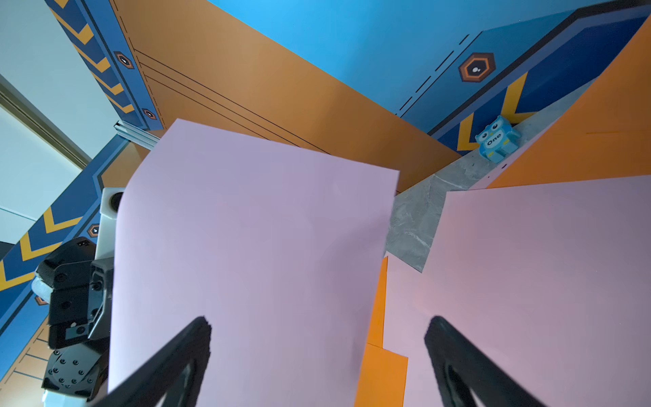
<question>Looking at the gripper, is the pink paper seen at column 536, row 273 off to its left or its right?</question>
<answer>right</answer>
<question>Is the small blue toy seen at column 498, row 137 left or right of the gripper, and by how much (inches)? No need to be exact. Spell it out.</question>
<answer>right by eleven inches</answer>
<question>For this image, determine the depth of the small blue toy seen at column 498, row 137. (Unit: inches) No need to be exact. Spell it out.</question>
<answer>fifteen inches</answer>
